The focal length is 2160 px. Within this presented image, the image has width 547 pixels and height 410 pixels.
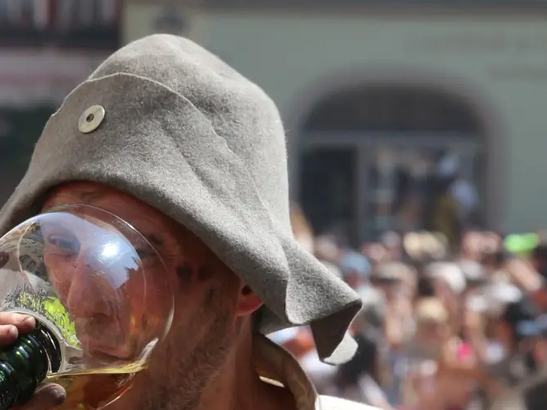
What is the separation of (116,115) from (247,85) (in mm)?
209

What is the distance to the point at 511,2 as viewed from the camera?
27.0 m

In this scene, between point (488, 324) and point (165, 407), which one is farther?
point (488, 324)

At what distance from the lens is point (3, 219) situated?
2.51 meters

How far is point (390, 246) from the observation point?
18577 mm

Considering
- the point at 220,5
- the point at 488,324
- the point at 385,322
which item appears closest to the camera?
the point at 488,324

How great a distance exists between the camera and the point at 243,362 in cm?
279

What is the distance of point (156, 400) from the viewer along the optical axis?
2.50 meters

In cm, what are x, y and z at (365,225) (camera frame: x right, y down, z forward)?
(113, 25, 2671)

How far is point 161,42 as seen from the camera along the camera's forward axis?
264cm

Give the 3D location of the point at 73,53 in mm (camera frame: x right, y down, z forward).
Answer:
(-2832, -2155, 30627)

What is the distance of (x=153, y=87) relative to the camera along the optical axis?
2546 mm

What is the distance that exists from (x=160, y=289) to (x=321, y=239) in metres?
15.3

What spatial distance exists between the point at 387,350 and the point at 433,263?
3.10 meters

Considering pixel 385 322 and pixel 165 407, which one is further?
pixel 385 322

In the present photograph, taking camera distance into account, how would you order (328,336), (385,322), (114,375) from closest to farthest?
1. (114,375)
2. (328,336)
3. (385,322)

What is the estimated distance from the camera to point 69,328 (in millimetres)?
2230

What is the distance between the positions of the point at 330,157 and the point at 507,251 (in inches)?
442

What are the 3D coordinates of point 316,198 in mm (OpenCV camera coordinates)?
(529, -81, 26714)

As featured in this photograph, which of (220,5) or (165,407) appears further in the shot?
(220,5)

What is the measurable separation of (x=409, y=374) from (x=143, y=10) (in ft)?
61.1

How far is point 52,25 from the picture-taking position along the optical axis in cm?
3062

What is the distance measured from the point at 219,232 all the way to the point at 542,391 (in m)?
3.79
